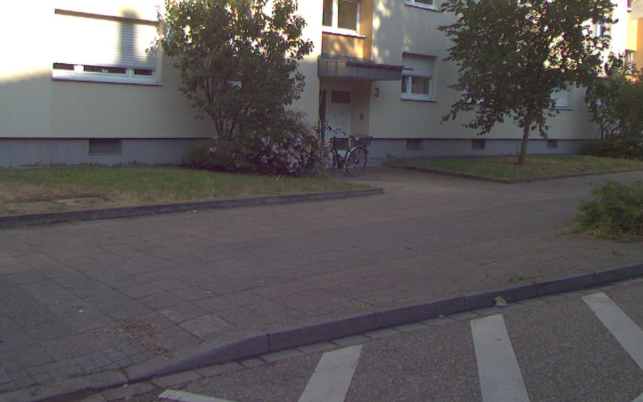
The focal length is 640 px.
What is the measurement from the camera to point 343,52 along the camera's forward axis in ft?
59.0

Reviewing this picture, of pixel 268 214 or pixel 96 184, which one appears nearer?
pixel 268 214

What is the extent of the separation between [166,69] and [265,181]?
4.11m

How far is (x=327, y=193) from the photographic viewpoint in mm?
11157

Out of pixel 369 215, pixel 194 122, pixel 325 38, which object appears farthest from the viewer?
pixel 325 38

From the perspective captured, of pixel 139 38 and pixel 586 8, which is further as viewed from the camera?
pixel 586 8

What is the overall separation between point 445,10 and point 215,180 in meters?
12.2

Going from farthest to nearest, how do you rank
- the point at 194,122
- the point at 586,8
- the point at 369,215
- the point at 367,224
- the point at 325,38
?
the point at 325,38 > the point at 586,8 > the point at 194,122 > the point at 369,215 > the point at 367,224

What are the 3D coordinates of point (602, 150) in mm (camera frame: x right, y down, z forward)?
(10710, -1971, 26307)

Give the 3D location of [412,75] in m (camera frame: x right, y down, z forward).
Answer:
(2.77, -3.72, 19.95)

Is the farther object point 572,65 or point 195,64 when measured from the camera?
point 572,65

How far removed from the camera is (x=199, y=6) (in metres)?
12.4

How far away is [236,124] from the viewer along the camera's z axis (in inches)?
523

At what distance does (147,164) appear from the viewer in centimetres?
1342

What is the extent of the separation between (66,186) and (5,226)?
2566 mm

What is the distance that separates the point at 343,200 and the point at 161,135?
17.1 feet

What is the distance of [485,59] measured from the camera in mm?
18101

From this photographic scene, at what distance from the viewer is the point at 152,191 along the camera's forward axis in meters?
9.50

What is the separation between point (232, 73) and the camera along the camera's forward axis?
12.4 m

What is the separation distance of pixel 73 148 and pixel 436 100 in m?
11.8

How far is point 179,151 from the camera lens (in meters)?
14.4

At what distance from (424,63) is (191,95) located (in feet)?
28.7

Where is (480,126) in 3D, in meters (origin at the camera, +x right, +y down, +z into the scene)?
(5.28, -2.45, 22.26)
